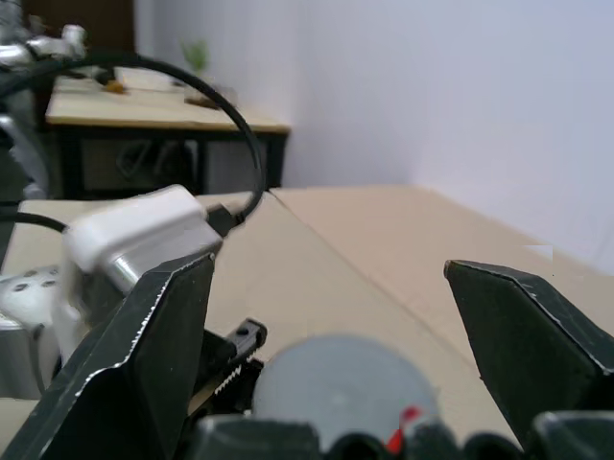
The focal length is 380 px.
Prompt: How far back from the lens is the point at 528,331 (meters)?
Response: About 0.07 meters from the camera.

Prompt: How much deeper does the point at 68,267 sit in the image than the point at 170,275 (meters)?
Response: About 0.05 meters further away.

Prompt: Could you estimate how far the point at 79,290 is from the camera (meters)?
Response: 0.14 meters.

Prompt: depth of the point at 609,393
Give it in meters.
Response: It's roughly 0.06 meters from the lens.

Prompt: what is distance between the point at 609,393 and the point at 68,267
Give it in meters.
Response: It comes to 0.15 meters.

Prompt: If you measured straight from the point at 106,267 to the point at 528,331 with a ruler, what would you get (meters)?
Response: roughly 0.11 meters

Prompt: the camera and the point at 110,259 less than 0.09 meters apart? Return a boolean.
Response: false

